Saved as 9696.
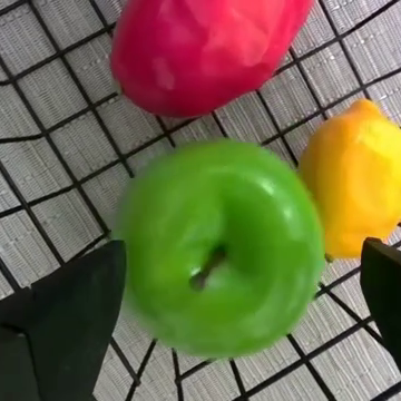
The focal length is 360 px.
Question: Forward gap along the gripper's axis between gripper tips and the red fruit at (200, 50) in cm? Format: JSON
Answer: {"value_cm": 4.6}

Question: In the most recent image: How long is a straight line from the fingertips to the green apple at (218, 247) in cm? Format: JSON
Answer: {"value_cm": 1.6}

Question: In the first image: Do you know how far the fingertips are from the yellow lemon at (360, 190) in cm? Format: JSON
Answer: {"value_cm": 7.2}

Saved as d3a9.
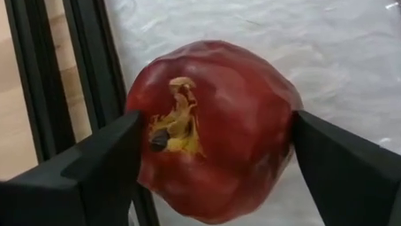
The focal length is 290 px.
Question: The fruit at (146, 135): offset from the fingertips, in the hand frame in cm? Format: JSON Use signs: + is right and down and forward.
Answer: {"right_cm": -2.6, "down_cm": 0.0, "forward_cm": -0.9}

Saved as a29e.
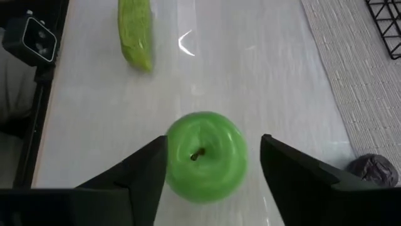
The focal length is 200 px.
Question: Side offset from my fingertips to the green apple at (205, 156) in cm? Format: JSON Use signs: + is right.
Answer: {"right_cm": -0.6}

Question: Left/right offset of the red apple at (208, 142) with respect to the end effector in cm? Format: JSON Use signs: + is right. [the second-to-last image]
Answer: {"right_cm": -0.5}

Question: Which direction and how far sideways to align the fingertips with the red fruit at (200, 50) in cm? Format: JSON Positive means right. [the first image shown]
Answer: {"right_cm": -1.6}

